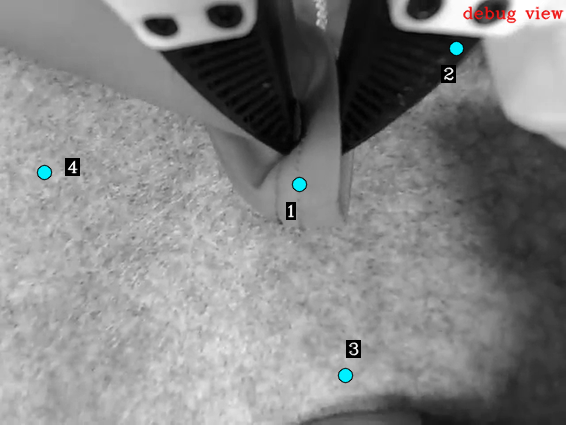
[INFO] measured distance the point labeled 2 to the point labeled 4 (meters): 0.127
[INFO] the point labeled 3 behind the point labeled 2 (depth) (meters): 0.029
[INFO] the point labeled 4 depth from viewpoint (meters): 0.133
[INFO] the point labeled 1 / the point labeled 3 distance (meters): 0.053
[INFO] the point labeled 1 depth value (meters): 0.114
